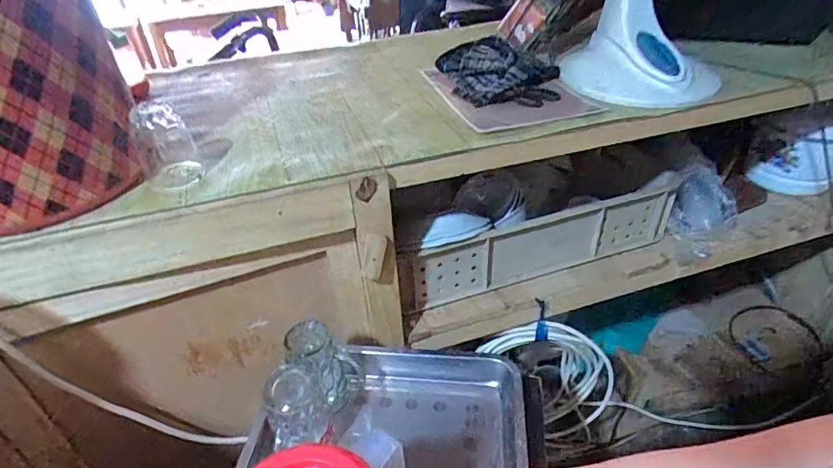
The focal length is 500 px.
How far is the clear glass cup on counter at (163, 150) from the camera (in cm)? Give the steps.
Endpoints: (154, 100), (179, 189)
Actual size ≈ 12.1 cm
Size in the image = √((179 - 154)² + (189 - 100)²) = 92 px
Depth = focal length · actual size / size in the image = 500 · 12.1 / 92 = 65.8 cm
